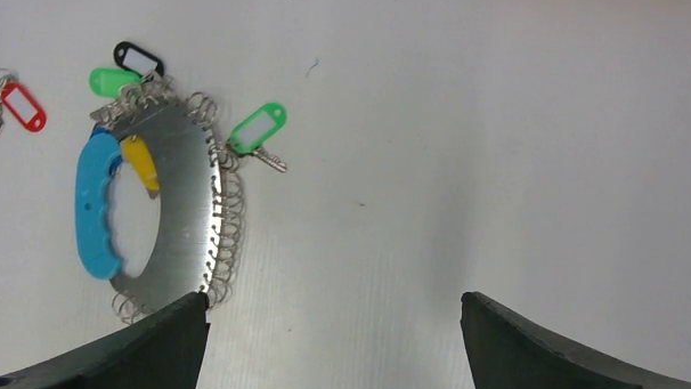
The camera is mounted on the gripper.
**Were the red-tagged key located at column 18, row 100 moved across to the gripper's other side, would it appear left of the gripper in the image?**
no

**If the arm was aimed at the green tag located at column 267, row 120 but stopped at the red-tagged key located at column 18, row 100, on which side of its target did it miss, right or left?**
left

